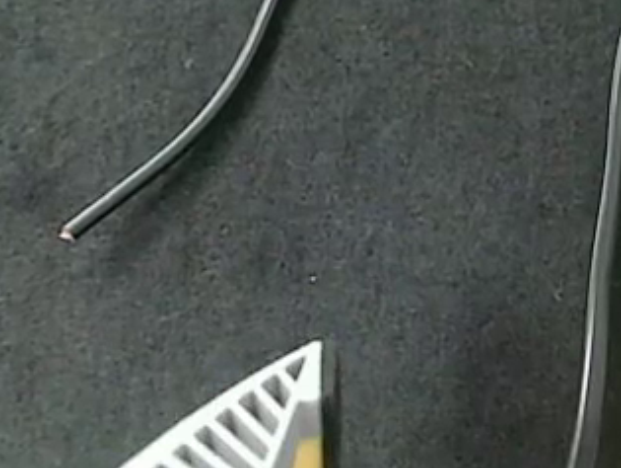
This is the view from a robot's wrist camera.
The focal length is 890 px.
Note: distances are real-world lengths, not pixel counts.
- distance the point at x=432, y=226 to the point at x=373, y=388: 32 mm.
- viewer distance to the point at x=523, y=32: 175 mm.
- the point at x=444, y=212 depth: 168 mm.
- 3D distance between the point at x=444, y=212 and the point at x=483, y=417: 39 mm.
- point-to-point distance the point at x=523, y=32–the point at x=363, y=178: 43 mm.
